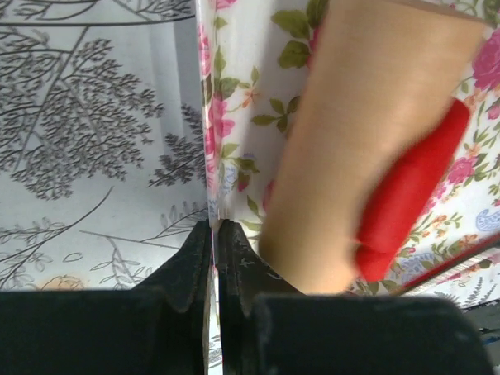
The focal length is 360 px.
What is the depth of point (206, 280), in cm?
8.4
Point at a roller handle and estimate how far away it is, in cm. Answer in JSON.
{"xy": [400, 197], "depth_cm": 10.1}
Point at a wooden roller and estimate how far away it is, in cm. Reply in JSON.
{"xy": [400, 43], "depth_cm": 8.4}
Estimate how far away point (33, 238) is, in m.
0.131
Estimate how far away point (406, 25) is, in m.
0.082
